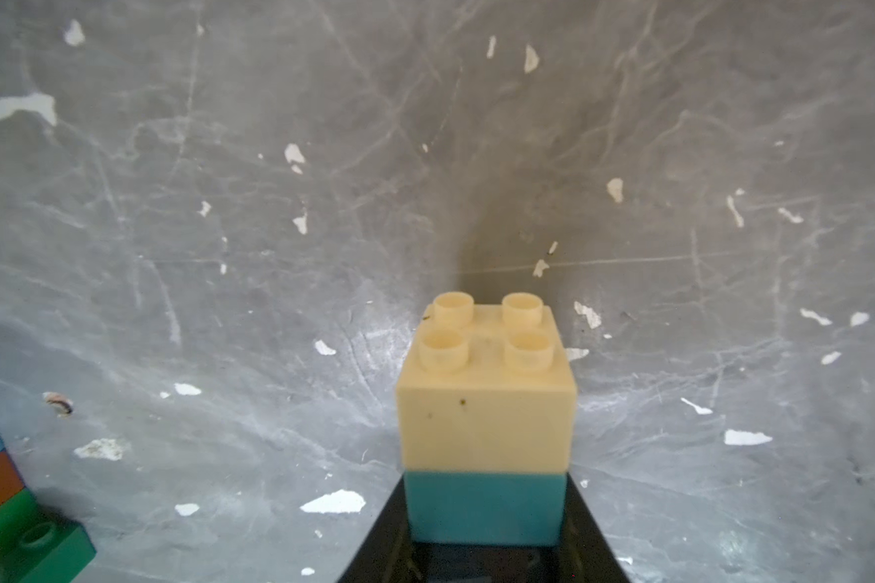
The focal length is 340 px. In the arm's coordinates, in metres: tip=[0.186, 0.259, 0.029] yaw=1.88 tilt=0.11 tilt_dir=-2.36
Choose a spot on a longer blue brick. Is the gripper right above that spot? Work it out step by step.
Longer blue brick: at (486, 509)
Where the gripper would land: (484, 409)
Error right in the image: about 0.002 m
Error up in the image: about 0.017 m (as if seen from straight overhead; perspective puts the point's pixel below the landing spot)
Image right, in the arm's axes = (cos(yaw), sin(yaw)) = (cos(1.88), sin(1.88)) = (-0.304, 0.953)
Image up, in the arm's axes = (-sin(yaw), cos(yaw)) = (-0.953, -0.304)
Move = error right * image right + error up * image up = 0.002 * (-0.304, 0.953) + 0.017 * (-0.953, -0.304) = (-0.017, -0.003) m
Target = tip + move = (0.186, 0.259) + (-0.017, -0.003) = (0.169, 0.256) m
Distance to move = sqrt((-0.017)^2 + (-0.003)^2) = 0.017 m
Lined up (within 0.02 m)? 0.017 < 0.02, so yes
